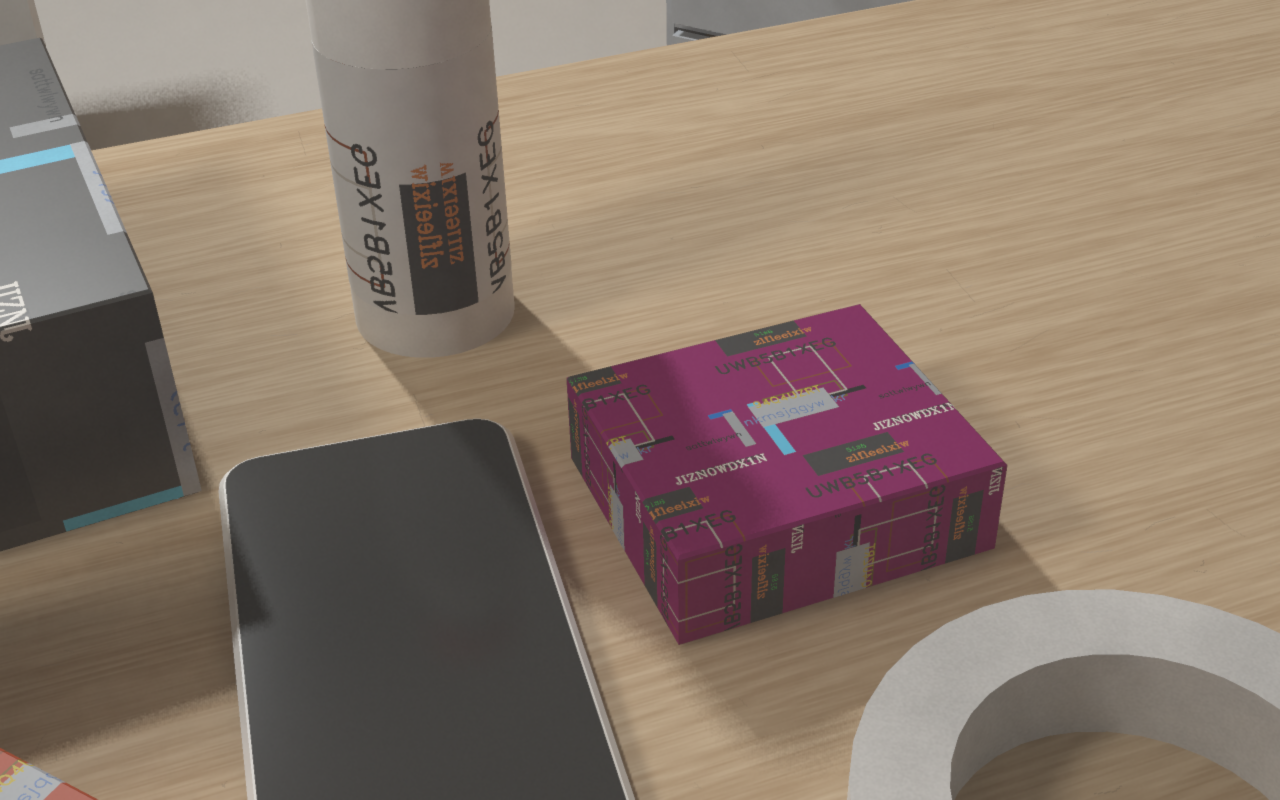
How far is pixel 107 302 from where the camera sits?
1.234 feet

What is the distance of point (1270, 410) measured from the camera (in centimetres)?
43.5

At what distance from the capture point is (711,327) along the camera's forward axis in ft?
1.55

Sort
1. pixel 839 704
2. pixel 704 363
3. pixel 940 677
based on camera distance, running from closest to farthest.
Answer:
pixel 940 677, pixel 839 704, pixel 704 363

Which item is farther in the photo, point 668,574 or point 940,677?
point 668,574

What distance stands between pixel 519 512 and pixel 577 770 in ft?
0.27

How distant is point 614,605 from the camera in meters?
0.38

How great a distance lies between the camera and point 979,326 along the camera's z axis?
470mm

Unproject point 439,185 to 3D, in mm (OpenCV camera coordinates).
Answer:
(-54, -58, 431)

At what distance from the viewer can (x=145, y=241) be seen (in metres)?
0.52

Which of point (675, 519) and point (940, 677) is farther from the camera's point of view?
point (675, 519)

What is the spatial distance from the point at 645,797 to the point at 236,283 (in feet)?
0.78

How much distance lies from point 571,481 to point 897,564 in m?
0.09

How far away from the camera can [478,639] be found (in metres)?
0.36

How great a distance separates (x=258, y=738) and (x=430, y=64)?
17.4cm

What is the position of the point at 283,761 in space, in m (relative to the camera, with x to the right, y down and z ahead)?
(-0.074, 0.076, 0.335)

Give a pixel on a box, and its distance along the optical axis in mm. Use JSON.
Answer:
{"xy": [780, 469], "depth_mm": 376}

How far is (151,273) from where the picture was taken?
0.50m
